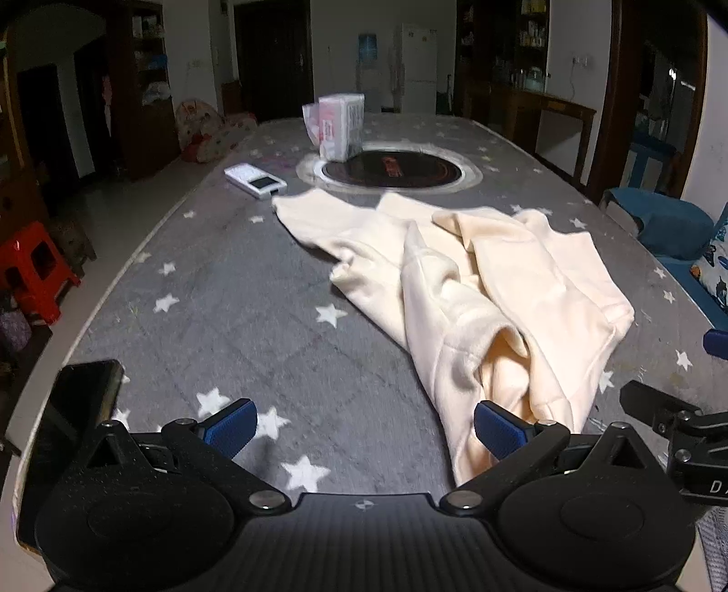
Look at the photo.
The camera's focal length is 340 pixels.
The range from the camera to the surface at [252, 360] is 9 inches.
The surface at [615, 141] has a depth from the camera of 68 inches.
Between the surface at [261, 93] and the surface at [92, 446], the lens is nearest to the surface at [92, 446].
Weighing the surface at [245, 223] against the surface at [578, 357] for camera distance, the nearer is the surface at [578, 357].
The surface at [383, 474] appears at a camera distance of 7 inches.
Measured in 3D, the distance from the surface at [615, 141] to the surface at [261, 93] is 170 inches.
